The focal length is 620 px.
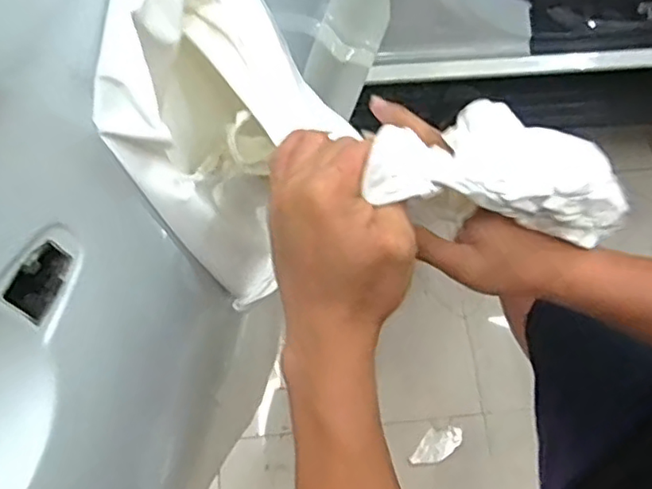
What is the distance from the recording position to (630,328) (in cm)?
44.1

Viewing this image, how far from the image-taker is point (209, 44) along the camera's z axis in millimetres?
382

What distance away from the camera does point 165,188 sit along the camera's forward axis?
39.0cm

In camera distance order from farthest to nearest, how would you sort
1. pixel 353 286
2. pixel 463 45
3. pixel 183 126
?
pixel 463 45, pixel 183 126, pixel 353 286

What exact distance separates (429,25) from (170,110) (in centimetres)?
81.8

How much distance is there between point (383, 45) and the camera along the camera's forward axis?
3.609ft

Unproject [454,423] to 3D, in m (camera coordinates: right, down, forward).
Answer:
(0.293, 0.408, 1.404)

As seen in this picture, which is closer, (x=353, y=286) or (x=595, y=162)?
(x=353, y=286)

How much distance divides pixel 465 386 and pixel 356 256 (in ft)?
3.882

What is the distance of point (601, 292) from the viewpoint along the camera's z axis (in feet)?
1.441

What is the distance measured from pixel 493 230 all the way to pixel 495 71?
0.880 metres

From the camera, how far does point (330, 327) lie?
1.087 feet

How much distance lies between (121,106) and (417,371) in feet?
3.855

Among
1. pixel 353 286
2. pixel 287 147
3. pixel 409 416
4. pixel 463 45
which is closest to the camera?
pixel 353 286

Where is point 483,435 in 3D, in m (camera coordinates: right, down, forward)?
(0.357, 0.431, 1.388)

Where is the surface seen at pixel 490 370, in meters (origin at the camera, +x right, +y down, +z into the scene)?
(0.377, 0.290, 1.408)

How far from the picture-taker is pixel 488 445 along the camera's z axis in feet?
4.533

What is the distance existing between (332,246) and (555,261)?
200 millimetres

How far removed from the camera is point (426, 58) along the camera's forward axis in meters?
1.144

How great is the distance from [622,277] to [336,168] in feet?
0.786

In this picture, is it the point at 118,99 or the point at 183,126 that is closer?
the point at 118,99

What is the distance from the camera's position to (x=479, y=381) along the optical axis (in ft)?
4.626

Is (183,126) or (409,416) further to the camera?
(409,416)
